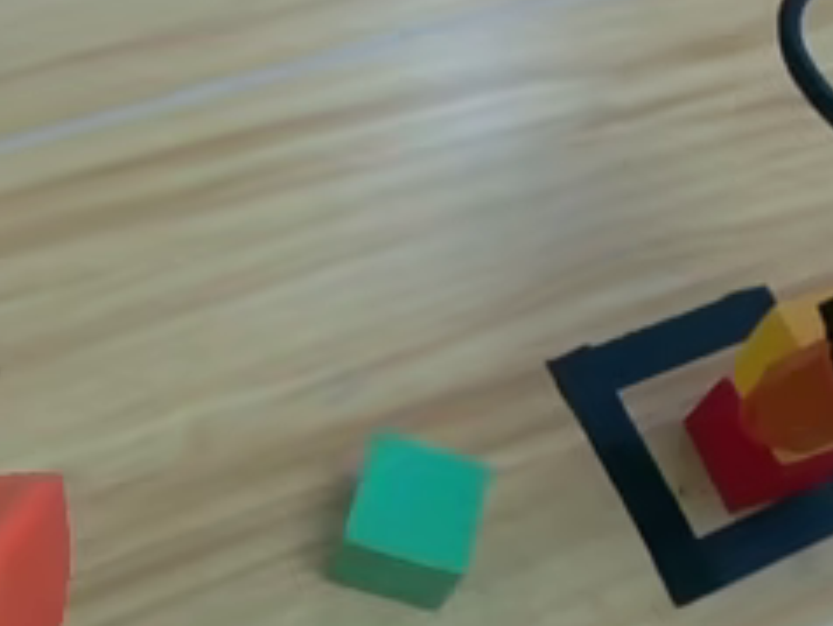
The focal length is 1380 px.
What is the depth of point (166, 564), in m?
0.461
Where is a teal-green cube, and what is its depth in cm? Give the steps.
Position in the image: (418, 505)
Edge pixels: (388, 597), (437, 448)
Size in the image = √((437 − 388)² + (597 − 448)²) = 157 px
Actual size ≈ 5.3 cm
Distance = focal length × actual size ÷ size in the image = 1380 × 5.3 ÷ 157 = 46.6 cm
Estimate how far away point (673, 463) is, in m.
0.510
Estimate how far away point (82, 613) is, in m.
0.449
